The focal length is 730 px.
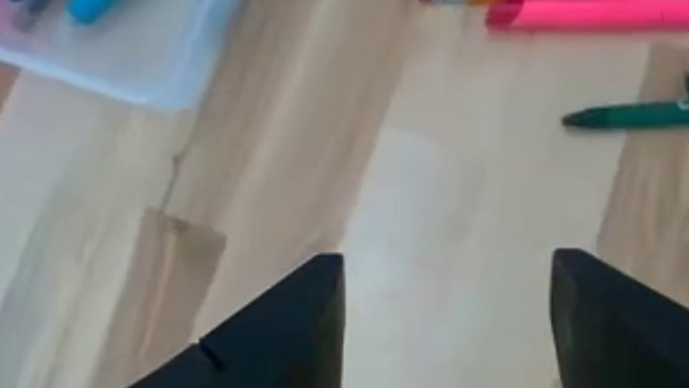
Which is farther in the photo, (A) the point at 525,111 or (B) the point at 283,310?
(A) the point at 525,111

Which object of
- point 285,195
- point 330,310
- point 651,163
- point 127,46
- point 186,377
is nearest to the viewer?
point 186,377

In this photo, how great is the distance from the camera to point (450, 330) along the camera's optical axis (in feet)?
0.836

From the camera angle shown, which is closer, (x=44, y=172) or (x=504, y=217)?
(x=504, y=217)

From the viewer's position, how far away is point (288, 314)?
0.274 ft

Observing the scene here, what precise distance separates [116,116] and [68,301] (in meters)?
0.079

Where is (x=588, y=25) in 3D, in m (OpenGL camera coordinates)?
(0.089, 0.061, -0.258)

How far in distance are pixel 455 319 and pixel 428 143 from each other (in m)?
0.065

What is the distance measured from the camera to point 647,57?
25.4 centimetres

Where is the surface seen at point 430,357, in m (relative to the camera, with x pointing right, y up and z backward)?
(0.030, -0.056, -0.254)

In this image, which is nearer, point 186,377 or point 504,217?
point 186,377

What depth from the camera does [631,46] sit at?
0.257m

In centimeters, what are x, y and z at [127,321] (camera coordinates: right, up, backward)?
(-8.4, -5.0, -29.4)

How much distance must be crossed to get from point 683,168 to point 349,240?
0.395 ft

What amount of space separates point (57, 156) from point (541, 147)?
0.670ft

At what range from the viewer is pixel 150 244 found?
0.298 meters

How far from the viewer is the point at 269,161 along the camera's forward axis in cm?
29.1

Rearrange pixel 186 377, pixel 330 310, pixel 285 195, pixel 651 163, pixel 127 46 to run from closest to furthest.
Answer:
pixel 186 377, pixel 330 310, pixel 651 163, pixel 285 195, pixel 127 46

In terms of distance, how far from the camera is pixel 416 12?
11.26 inches

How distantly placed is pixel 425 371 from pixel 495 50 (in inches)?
4.73

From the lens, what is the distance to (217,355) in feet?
0.241

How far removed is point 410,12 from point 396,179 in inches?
2.69

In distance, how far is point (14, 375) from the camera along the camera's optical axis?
30.4 centimetres
